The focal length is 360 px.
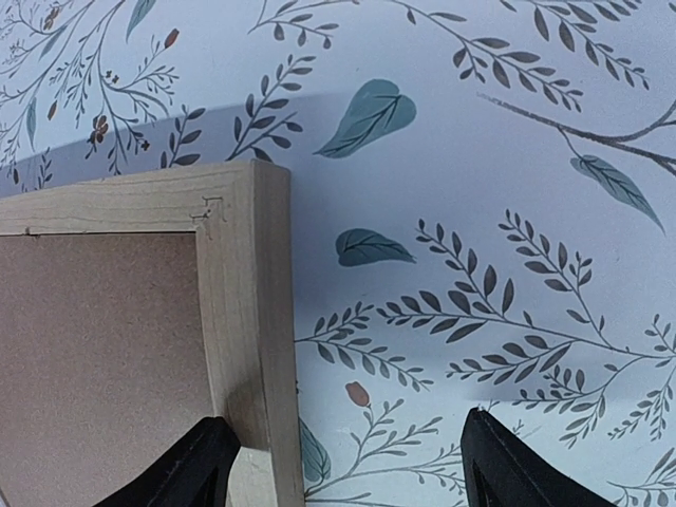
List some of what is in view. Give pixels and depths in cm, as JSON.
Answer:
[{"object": "rail", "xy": [248, 274], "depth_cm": 8.8}]

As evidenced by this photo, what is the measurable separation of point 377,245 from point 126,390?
0.114 metres

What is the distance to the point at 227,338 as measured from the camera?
3.56 inches

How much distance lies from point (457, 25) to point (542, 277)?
0.268 feet

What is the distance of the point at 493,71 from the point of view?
93mm

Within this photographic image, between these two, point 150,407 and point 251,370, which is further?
point 150,407

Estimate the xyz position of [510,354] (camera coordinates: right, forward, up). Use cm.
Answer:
(5.3, 10.0, -3.2)

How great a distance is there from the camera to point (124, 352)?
0.388ft

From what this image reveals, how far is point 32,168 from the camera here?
0.142 m

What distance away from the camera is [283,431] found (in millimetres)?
104

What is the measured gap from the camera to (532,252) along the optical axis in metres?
0.096

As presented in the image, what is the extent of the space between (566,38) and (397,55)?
0.187 ft

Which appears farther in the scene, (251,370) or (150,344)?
(150,344)

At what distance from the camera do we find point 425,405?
4.24 inches

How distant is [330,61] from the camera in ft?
0.339

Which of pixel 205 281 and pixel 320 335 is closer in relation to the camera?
pixel 205 281

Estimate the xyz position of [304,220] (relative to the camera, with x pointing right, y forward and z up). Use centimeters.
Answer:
(-1.1, 11.0, 1.0)

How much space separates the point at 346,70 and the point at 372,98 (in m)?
0.013
